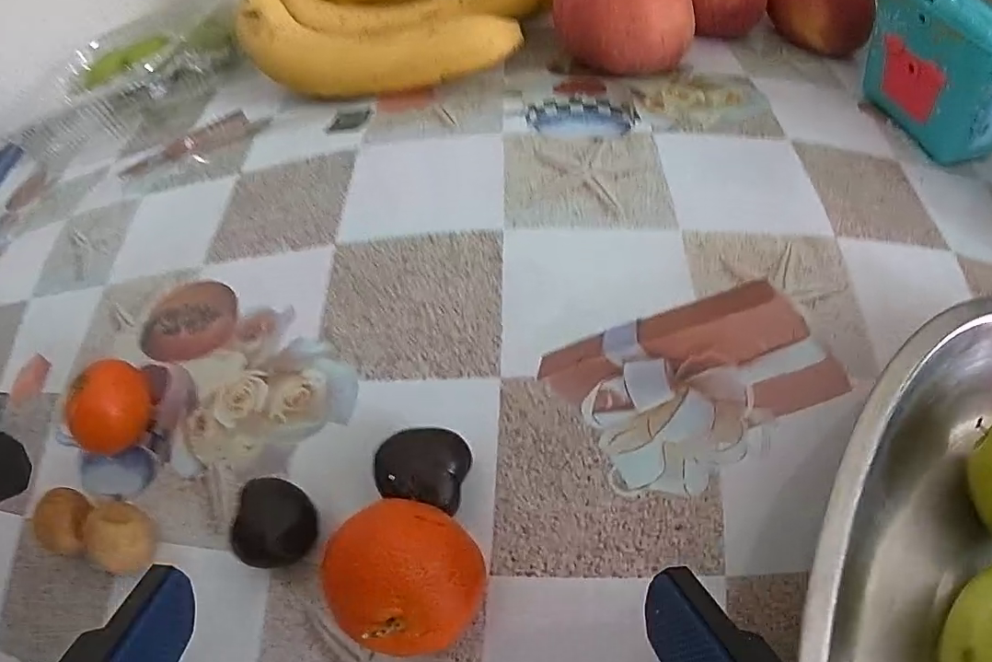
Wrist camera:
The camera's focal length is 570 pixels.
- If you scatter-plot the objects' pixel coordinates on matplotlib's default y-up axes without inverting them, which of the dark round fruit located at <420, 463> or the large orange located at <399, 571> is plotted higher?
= the large orange
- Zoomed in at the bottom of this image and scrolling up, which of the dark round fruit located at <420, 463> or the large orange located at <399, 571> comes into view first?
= the large orange
